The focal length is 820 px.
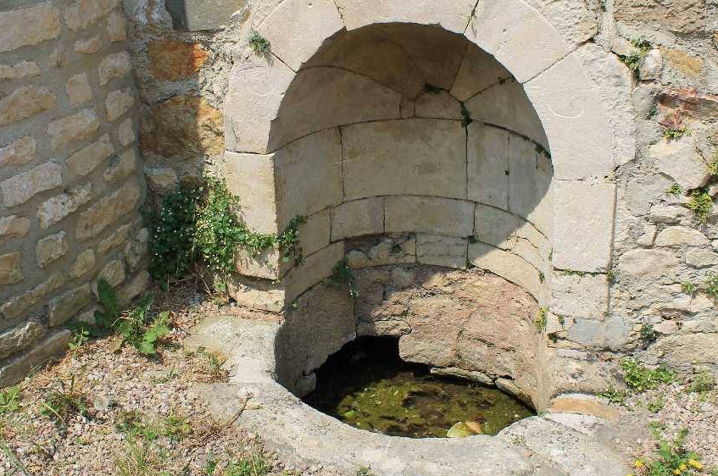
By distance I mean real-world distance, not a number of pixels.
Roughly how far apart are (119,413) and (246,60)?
5.50 ft

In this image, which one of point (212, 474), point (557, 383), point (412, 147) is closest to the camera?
point (212, 474)

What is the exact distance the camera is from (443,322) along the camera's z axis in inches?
196

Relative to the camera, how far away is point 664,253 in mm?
3490

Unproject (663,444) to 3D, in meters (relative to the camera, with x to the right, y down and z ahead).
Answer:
(1.21, 0.82, 3.31)

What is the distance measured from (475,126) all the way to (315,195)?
949 millimetres

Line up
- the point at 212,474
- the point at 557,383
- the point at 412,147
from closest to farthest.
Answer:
the point at 212,474, the point at 557,383, the point at 412,147

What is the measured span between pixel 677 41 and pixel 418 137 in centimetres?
173

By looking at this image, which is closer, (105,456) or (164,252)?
(105,456)

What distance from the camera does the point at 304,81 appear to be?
13.0ft

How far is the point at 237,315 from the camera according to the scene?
4.34m

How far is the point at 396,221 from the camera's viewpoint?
4.85 meters

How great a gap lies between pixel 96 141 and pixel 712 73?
2.69 m

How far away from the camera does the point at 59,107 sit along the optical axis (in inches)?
140

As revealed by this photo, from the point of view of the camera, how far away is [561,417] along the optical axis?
3.56m

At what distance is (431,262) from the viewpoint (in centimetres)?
489

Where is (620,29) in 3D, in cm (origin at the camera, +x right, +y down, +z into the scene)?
(103, -82, 321)

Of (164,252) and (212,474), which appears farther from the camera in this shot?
(164,252)

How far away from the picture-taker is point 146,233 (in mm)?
4290

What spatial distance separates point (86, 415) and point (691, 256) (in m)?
2.63

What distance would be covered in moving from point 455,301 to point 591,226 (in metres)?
1.54

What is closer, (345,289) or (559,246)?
(559,246)

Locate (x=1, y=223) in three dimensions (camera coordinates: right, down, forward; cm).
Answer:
(-148, -6, 339)
